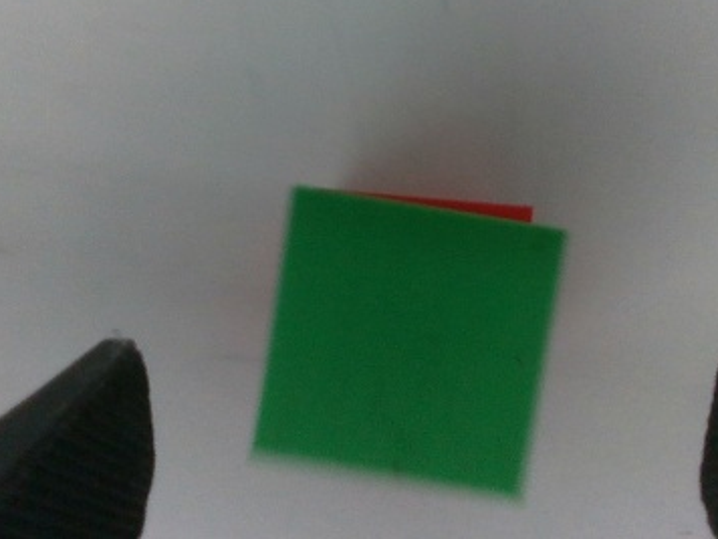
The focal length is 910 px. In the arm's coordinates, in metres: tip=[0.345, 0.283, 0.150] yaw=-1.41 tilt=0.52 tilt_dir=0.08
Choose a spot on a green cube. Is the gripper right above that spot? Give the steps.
Green cube: pixel (410, 340)
Spot straight below the gripper: (398, 403)
Error right in the picture ≈ 0.002 m
Error up in the picture ≈ 0.011 m
Picture right, in the arm's axes = (cos(yaw), sin(yaw)) = (cos(-1.41), sin(-1.41)) = (0.160, -0.987)
Picture up, in the arm's axes = (-sin(yaw), cos(yaw)) = (0.987, 0.160)
Move = error right × picture right + error up × picture up = 0.002 × (0.160, -0.987) + 0.011 × (0.987, 0.160) = (0.011, 0.000) m
Goal = tip + move = (0.345, 0.283) + (0.011, 0.000) = (0.356, 0.283) m
Distance to move = √(0.011² + 0.000²) = 0.011 m
Lined up (within 0.02 m)? 0.011 < 0.02, so yes
